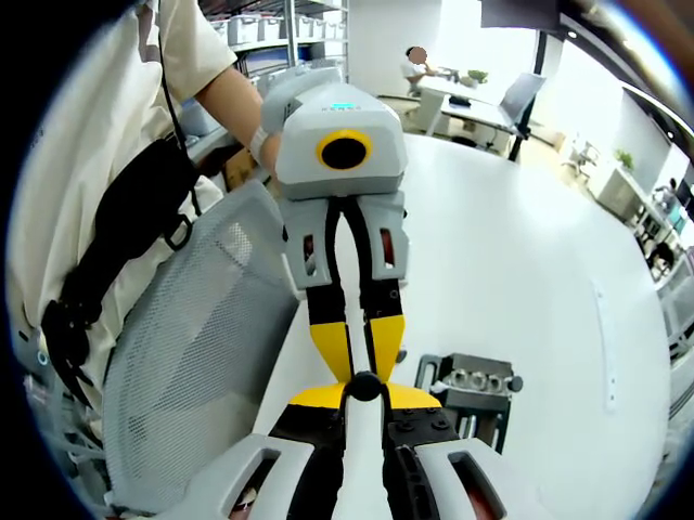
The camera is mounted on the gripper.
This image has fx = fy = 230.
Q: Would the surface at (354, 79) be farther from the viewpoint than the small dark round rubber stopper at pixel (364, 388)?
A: Yes.
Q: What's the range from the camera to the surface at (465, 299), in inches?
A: Approximately 12.3 inches.
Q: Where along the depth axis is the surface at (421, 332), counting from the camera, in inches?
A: Approximately 11.4 inches.
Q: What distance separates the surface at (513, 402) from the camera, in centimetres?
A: Approximately 22.3 centimetres.
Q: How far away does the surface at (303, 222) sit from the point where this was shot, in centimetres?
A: Approximately 13.9 centimetres.
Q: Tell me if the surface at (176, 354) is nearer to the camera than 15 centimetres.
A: No.
